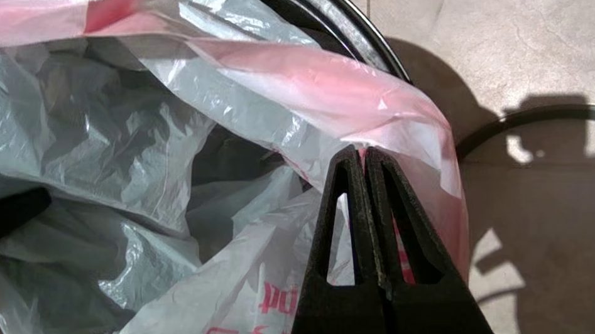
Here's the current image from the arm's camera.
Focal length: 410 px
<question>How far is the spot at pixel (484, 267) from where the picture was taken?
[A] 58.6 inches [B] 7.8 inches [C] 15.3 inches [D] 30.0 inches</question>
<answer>C</answer>
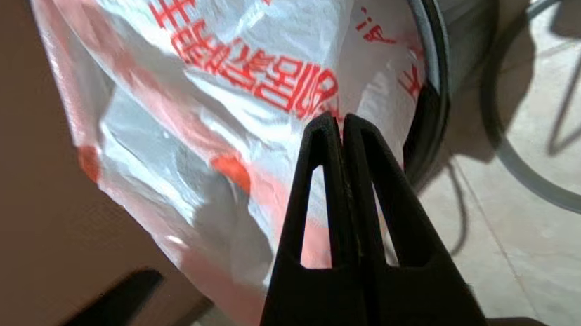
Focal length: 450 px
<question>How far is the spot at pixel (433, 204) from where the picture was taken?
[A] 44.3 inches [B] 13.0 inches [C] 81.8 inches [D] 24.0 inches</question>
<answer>D</answer>
